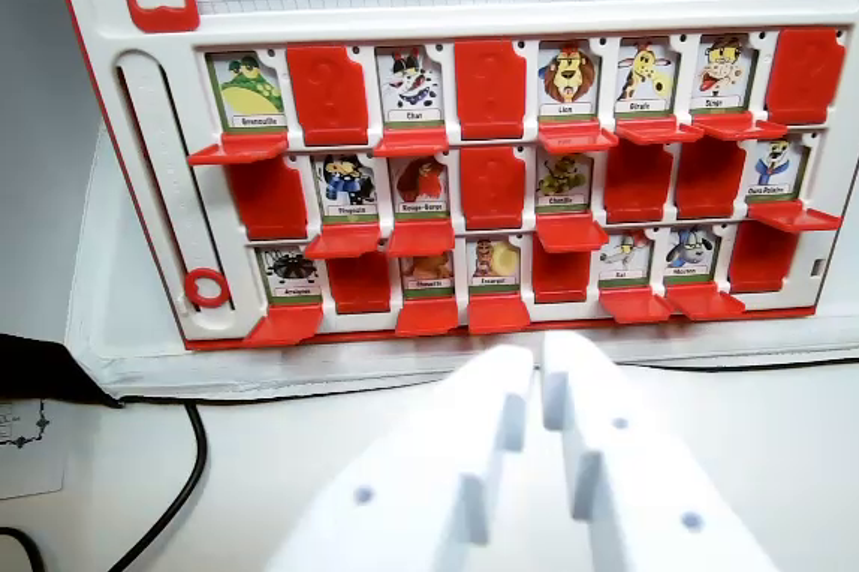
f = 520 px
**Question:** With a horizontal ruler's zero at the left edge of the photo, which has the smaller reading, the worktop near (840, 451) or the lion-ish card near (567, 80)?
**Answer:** The lion-ish card

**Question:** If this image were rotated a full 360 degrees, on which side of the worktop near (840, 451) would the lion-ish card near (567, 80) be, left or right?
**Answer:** Left

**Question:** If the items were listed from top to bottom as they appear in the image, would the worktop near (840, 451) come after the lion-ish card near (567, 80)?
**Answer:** Yes

